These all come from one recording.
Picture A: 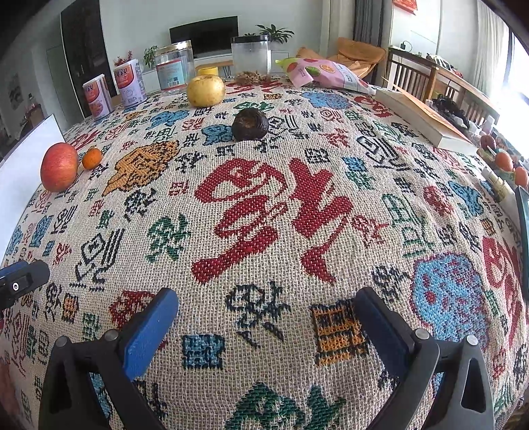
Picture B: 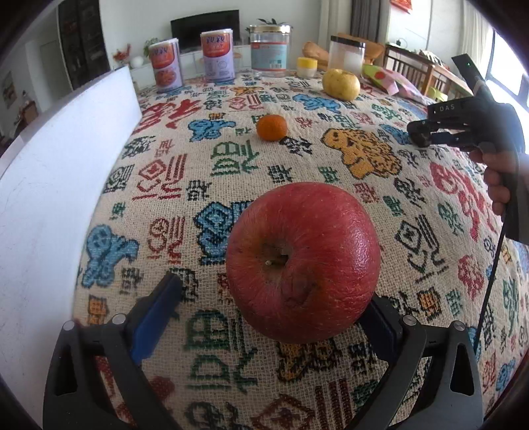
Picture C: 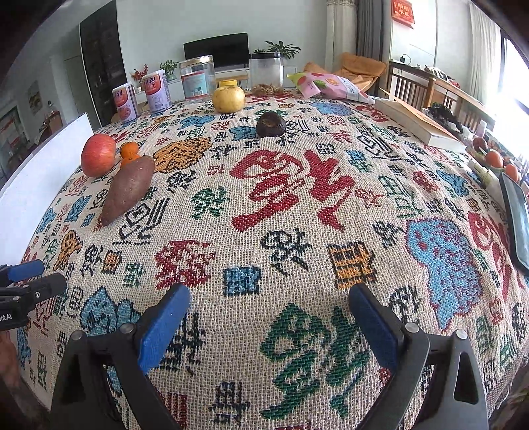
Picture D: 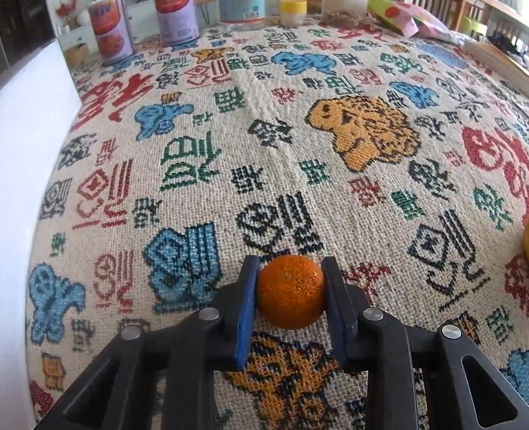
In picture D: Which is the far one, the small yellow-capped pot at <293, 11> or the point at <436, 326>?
the small yellow-capped pot at <293, 11>

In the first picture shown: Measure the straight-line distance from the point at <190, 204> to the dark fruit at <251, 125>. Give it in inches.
~4.2 in

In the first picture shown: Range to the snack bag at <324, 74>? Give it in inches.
~13.2 in

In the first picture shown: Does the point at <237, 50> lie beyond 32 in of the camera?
no

